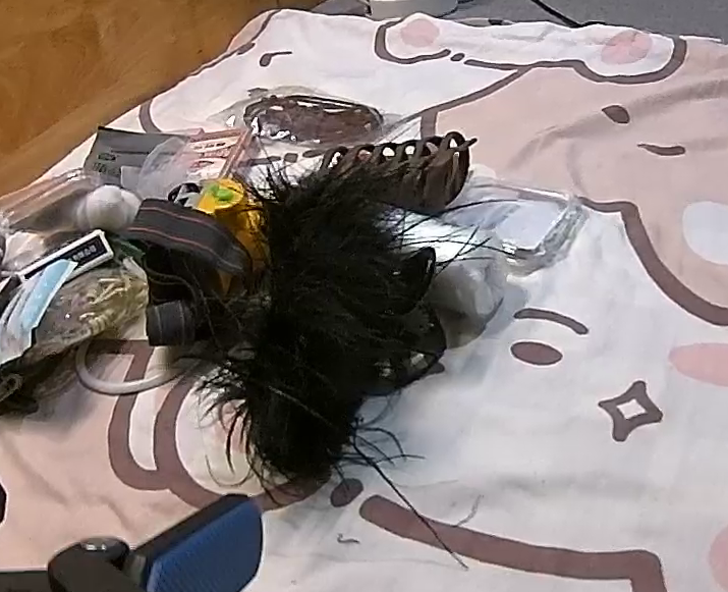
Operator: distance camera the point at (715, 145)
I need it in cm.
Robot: 47.4
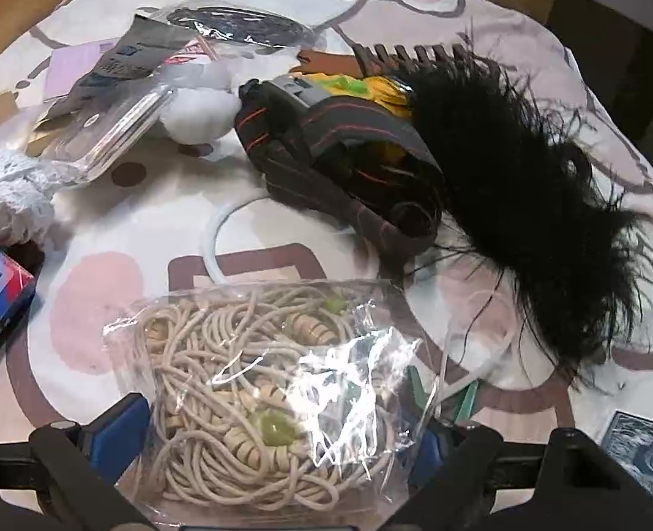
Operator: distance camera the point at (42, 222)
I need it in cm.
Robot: 16.8
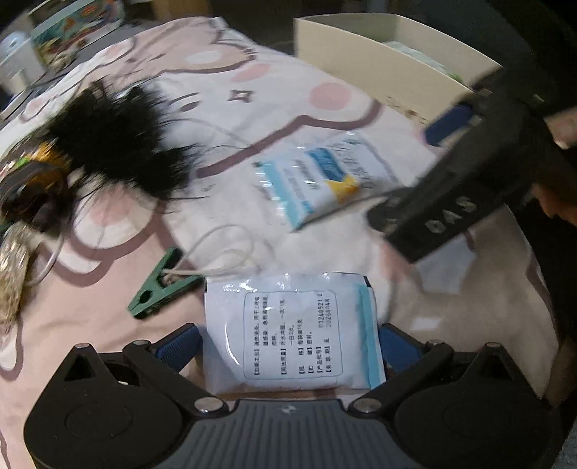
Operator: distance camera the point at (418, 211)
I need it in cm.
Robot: 9.3
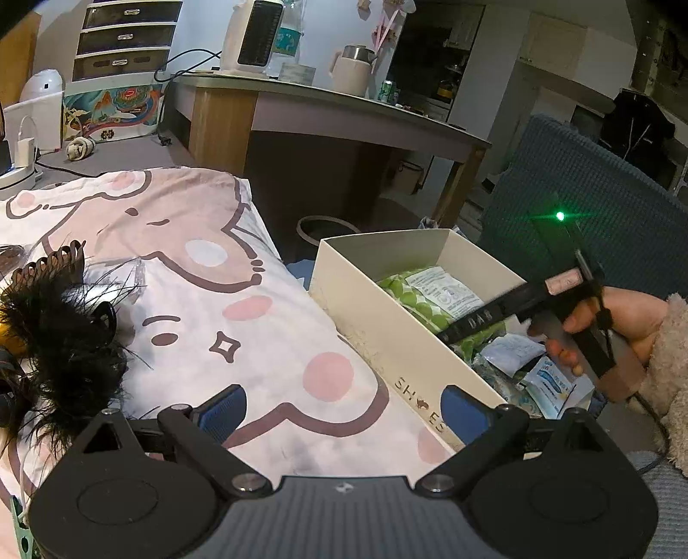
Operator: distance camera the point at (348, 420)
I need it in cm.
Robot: 23.6
